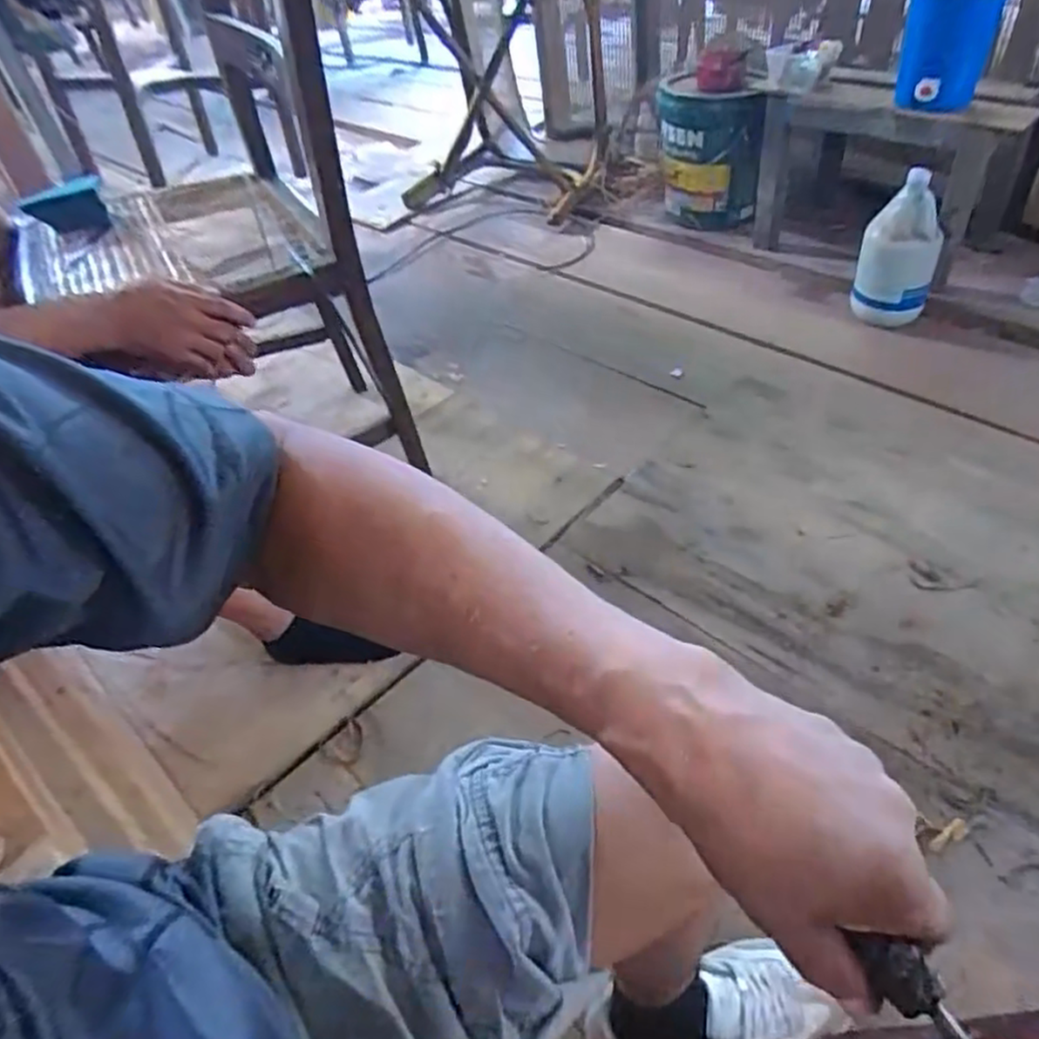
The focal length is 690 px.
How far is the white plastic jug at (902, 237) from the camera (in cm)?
147.6
